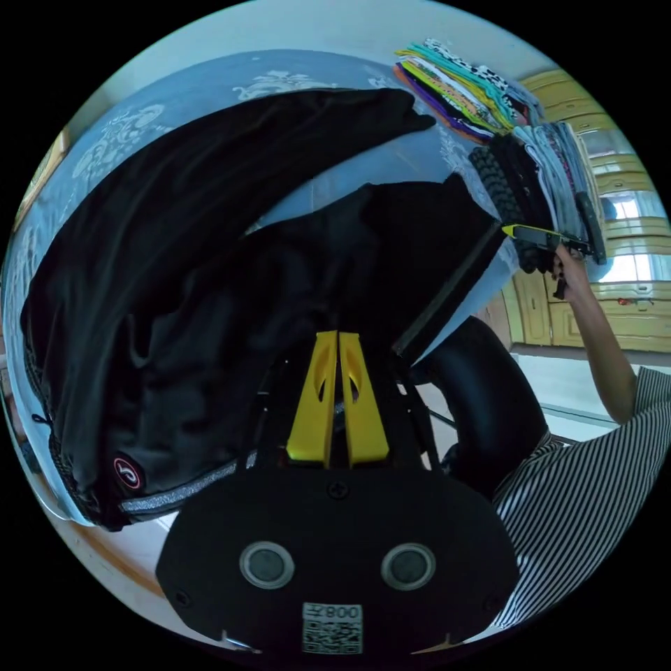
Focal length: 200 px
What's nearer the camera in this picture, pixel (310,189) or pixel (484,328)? pixel (310,189)
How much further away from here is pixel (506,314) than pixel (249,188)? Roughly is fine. around 1.47 m
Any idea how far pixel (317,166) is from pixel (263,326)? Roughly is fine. around 0.34 m
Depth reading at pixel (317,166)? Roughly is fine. around 0.31 m
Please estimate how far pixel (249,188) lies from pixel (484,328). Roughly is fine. around 0.63 m
